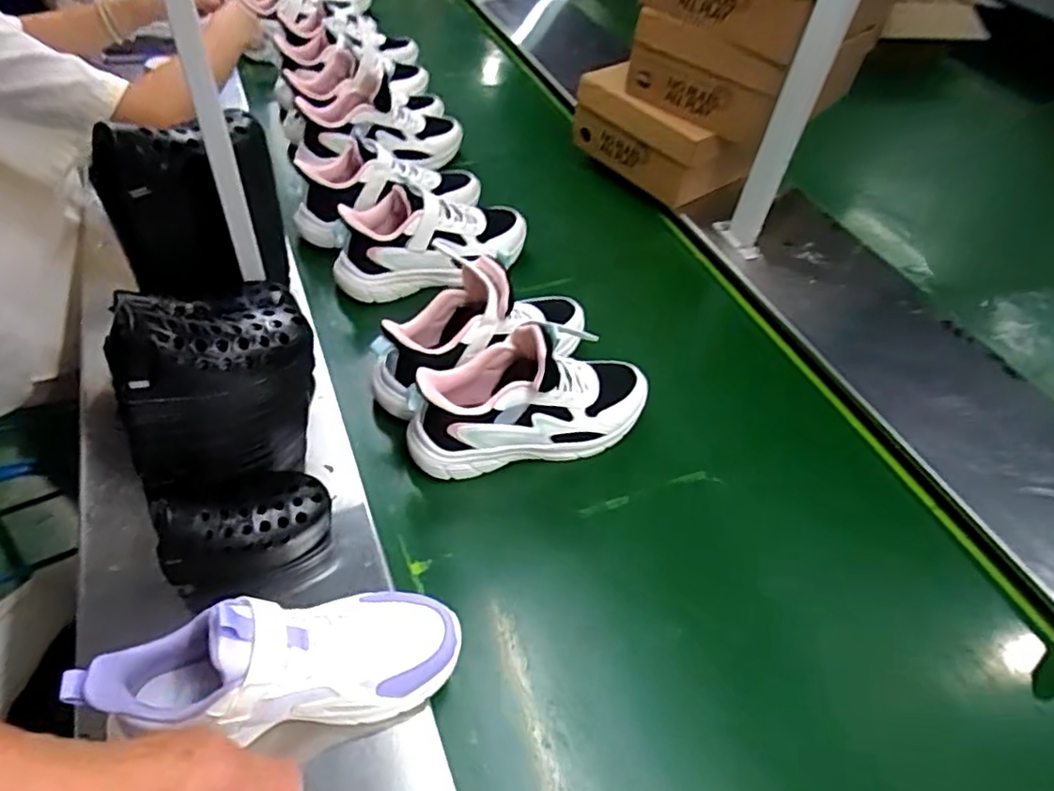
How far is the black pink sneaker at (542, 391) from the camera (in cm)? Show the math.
Opposite edges: (405, 432), (649, 389)
Physical size parallel to the image plane ≈ 25.0 cm
Size in pixels = √((649 - 405)² + (432 - 389)²) = 248 px
Focal length ≈ 640 px
Depth = focal length × physical size / size in pixels = 640 × 25.0 / 248 = 64.5 cm
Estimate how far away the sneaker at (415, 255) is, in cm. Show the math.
Opposite edges: (333, 271), (527, 223)
Physical size parallel to the image plane ≈ 25.8 cm
Size in pixels = √((527 - 333)² + (271 - 223)²) = 200 px
Depth = focal length × physical size / size in pixels = 640 × 25.8 / 200 = 82.6 cm
